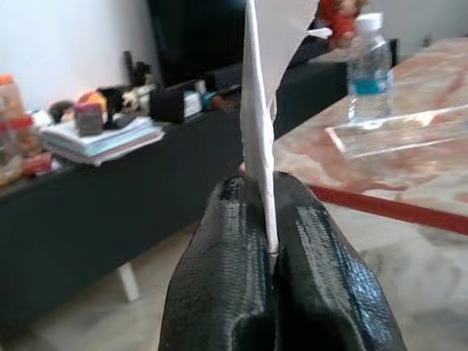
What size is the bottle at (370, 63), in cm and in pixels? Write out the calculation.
Real span ≈ 12.8 cm
Endpoints: (370, 14), (370, 119)
Span in pixels = 119 - 14 = 105 px
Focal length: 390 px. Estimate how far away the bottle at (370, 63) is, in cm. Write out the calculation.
Distance from the camera = focal length * real span / span in pixels = 390 * 12.8 / 105 = 47.5 cm
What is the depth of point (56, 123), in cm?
124.9
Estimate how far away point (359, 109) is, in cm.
50.2
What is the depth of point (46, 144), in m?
1.128
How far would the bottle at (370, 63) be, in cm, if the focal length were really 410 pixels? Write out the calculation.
Distance from the camera = focal length * real span / span in pixels = 410 * 12.8 / 105 = 50.0 cm
